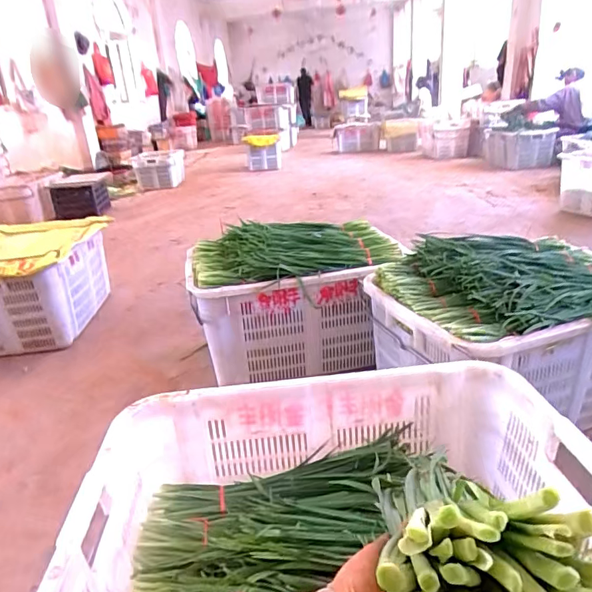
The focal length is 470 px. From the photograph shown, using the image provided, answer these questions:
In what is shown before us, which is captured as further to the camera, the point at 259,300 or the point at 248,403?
the point at 259,300

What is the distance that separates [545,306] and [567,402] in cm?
27.5

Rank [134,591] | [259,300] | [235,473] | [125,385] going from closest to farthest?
[134,591] < [235,473] < [259,300] < [125,385]

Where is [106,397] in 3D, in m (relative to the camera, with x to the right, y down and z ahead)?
(-0.624, 0.333, 1.530)

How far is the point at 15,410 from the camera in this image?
1.531 metres

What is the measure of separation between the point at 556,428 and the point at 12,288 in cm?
176.4

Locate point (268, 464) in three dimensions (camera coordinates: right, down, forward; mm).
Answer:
(-53, 322, 889)

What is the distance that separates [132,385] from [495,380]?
1190 mm

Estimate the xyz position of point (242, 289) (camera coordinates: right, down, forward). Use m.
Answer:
(-0.152, -0.020, 1.320)

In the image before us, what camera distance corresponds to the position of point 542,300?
1020 mm

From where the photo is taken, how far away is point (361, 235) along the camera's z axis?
1.663 metres

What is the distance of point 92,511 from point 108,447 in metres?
0.108

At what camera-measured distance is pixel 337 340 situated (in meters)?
1.486

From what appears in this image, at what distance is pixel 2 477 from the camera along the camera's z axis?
122.9 centimetres

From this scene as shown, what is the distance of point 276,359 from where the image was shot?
1479mm

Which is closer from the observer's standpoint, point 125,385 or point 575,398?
point 575,398

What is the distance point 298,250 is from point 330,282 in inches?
5.70

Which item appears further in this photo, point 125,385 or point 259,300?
point 125,385

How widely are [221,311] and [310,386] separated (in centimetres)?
57.7

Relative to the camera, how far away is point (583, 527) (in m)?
0.177

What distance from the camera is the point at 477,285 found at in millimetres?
1115

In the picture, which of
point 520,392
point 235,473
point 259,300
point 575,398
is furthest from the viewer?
point 259,300

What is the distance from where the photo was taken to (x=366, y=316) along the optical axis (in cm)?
147.7
